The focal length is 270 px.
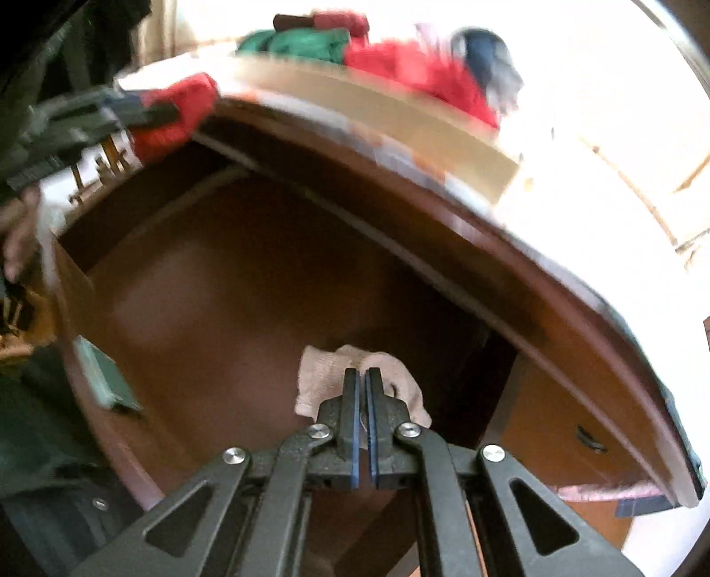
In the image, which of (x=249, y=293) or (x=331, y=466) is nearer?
(x=331, y=466)

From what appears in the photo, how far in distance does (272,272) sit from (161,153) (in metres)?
0.156

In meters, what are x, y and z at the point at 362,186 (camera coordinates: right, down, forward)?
(0.002, -0.070, 0.149)

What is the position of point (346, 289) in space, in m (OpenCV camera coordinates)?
(-0.011, -0.016, 0.262)

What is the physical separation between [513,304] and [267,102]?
0.680ft

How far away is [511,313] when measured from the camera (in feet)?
0.463

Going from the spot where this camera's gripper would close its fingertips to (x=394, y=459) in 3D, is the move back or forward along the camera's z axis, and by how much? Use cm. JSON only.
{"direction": "back", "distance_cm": 5.9}

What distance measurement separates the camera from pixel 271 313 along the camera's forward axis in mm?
238

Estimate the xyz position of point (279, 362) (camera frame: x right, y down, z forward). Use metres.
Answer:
(-0.066, 0.047, 0.218)

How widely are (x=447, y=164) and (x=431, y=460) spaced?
5.12 inches

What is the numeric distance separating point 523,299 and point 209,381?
0.781ft

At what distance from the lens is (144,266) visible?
234 mm

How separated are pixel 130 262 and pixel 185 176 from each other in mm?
137

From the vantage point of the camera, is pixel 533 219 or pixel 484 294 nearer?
pixel 533 219

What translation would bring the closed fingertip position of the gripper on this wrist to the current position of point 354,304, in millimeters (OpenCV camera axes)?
(-5, -38, 126)

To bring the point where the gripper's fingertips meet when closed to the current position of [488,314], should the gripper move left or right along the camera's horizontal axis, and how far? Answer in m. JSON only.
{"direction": "right", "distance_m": 0.079}

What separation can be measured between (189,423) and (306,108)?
0.841 ft

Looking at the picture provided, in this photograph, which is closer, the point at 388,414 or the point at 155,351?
the point at 388,414

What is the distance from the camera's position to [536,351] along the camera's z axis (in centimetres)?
14.7

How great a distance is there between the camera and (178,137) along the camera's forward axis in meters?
0.129

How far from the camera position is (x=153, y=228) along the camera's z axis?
0.258 meters

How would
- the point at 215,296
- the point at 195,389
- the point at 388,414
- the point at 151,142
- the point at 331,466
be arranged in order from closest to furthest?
1. the point at 331,466
2. the point at 388,414
3. the point at 151,142
4. the point at 195,389
5. the point at 215,296

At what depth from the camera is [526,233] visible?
0.372 feet

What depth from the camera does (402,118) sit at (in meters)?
0.118

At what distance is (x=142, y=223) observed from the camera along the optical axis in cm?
25.8

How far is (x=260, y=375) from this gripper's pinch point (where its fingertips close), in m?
0.118

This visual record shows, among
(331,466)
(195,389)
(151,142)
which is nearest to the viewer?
(331,466)
